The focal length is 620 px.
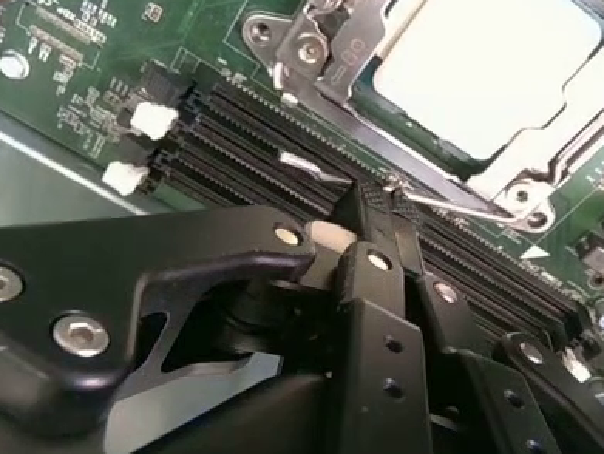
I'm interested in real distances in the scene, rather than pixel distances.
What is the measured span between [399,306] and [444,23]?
7.2cm

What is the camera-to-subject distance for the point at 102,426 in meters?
0.073

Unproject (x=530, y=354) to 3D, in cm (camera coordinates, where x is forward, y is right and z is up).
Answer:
(11.4, 4.4, -2.4)

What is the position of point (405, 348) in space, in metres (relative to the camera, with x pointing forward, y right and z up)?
(0.092, 0.016, -0.018)

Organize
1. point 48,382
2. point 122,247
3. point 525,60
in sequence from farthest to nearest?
point 525,60, point 122,247, point 48,382

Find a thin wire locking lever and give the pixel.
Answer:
(467,206)

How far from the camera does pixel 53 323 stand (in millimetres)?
70

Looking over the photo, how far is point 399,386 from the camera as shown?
8.2 centimetres

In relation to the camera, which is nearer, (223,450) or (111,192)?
(223,450)

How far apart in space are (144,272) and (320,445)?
0.033 meters

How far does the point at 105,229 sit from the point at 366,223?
0.211ft

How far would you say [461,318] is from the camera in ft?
0.379

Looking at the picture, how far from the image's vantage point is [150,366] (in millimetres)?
95

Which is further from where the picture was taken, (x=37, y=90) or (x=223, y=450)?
(x=37, y=90)

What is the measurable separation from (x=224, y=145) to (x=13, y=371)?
4.49 inches

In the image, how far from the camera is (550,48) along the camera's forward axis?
5.61 inches

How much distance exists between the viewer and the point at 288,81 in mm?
161

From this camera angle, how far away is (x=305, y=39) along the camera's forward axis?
0.494 ft
